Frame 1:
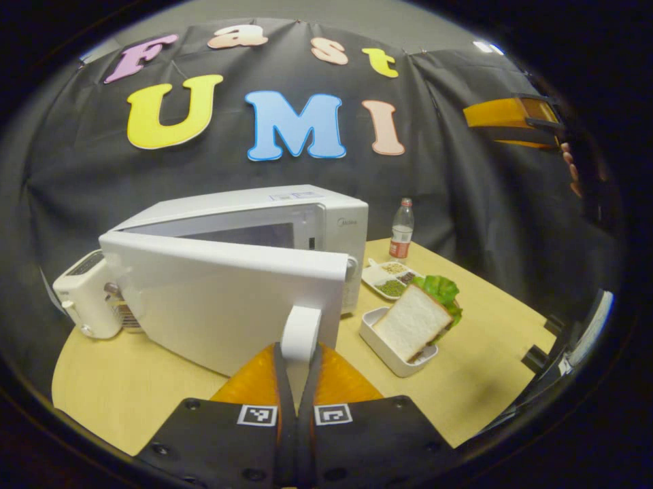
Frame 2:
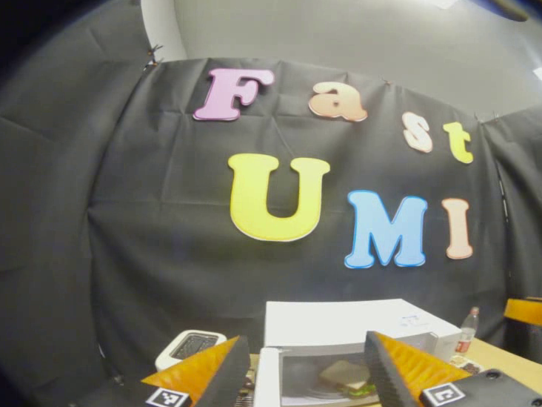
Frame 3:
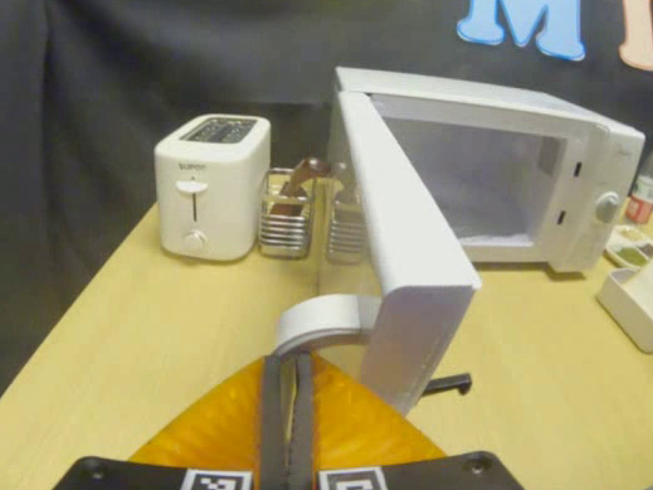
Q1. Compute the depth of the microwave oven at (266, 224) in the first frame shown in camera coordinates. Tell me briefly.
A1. Close to 31.8 cm.

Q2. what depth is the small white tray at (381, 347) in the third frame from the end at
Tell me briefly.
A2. Approximately 33.7 cm.

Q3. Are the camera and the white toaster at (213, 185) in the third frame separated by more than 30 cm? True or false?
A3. true

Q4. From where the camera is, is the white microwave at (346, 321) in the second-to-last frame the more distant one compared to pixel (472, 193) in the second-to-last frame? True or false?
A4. false

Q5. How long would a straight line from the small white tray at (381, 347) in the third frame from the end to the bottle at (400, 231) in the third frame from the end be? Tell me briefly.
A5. They're about 41.0 cm apart.

